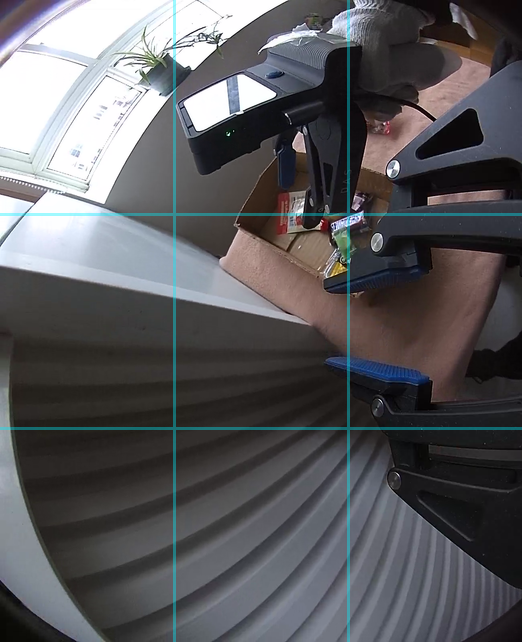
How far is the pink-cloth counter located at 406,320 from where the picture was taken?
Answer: Approximately 28.1 centimeters.
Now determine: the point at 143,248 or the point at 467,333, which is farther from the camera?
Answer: The point at 143,248.
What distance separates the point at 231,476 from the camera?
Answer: Approximately 20.9 centimeters.
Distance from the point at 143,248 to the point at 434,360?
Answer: Approximately 41.6 centimeters.
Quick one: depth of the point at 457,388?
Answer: Approximately 24.4 centimeters.
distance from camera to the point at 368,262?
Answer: Approximately 7.6 centimeters.
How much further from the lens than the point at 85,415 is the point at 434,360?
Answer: Approximately 10.3 centimeters.
